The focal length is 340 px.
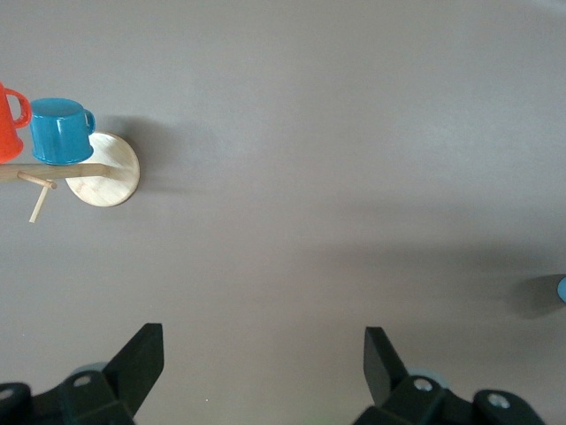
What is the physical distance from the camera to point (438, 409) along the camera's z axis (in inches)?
3.82

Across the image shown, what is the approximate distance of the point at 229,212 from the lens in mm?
617

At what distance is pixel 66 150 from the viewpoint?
459mm

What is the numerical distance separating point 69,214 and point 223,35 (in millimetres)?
419

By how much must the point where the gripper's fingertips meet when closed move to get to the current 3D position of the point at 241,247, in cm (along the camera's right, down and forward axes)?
(-7.0, -0.5, 46.4)

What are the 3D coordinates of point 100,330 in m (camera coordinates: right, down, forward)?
(-0.357, 0.220, 0.655)

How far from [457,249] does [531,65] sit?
336 millimetres

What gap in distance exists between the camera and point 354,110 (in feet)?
1.931

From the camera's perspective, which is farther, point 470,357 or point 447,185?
point 470,357

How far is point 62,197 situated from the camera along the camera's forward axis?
61.5 centimetres

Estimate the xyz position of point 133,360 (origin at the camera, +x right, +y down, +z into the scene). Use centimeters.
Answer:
(-5.5, 5.2, 12.3)

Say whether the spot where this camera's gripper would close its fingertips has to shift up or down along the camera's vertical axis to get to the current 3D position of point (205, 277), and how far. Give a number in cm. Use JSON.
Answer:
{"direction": "down", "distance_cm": 5.2}

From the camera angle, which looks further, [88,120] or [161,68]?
[161,68]

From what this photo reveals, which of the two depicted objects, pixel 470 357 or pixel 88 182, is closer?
pixel 88 182

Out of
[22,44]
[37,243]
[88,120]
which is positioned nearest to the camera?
[88,120]

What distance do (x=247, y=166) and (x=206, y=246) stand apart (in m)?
0.165

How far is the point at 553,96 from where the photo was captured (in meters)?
0.584

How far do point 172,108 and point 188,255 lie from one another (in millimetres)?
262

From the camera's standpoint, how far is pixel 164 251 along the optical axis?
0.630 m

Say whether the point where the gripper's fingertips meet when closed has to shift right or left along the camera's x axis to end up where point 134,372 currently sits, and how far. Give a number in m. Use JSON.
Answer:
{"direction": "left", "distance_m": 0.045}

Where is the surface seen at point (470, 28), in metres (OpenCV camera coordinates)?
(0.308, -0.313, 0.567)

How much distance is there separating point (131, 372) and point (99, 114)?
58.8cm

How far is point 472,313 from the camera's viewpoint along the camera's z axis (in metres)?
0.648

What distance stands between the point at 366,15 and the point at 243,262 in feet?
1.553

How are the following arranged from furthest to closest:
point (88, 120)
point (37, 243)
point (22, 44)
1. point (37, 243)
2. point (22, 44)
3. point (88, 120)

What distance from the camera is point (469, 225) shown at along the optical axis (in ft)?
2.037

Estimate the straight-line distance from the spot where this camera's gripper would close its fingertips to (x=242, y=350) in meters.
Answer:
0.539
